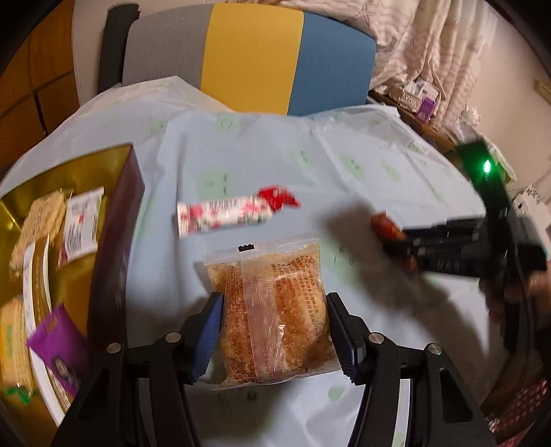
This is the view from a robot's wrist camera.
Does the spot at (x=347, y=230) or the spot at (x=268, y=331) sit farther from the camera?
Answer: The spot at (x=347, y=230).
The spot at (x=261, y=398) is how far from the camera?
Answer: About 11 cm.
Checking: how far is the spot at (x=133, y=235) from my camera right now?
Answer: About 16 cm.
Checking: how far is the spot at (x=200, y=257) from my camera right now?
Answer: About 16 cm.
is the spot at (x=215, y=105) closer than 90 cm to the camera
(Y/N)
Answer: Y.
